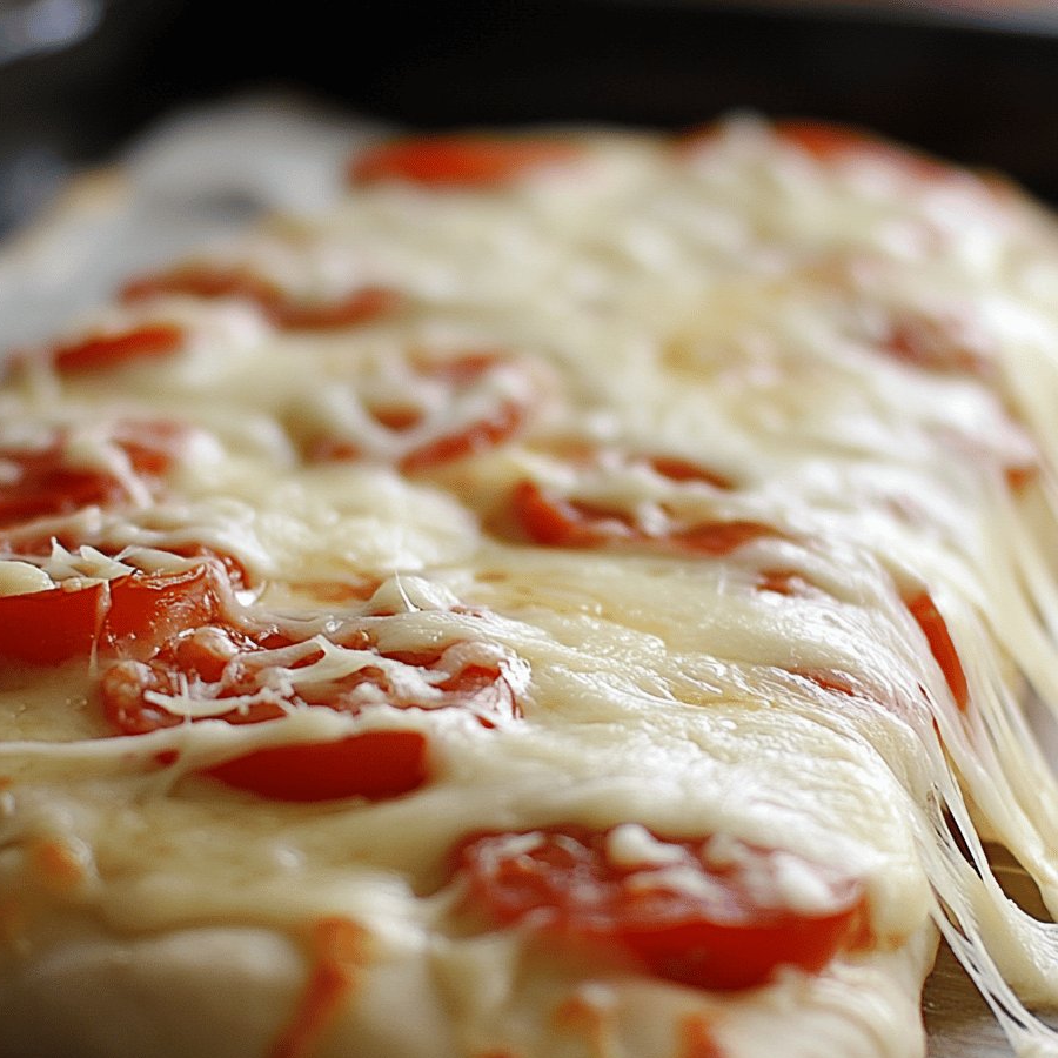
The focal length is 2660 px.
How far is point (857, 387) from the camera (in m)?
0.375
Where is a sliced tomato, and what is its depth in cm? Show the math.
Pixel: (282, 696)
Edge pixels: (101, 689), (513, 714)
Span in the image = √((513 − 101)² + (714 − 689)²) = 413 px
Real span ≈ 4.4 cm
Depth = focal length × real span ÷ span in the image = 2660 × 4.4 ÷ 413 = 28.3 cm
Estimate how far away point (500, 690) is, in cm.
28.5
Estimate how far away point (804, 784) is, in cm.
27.7
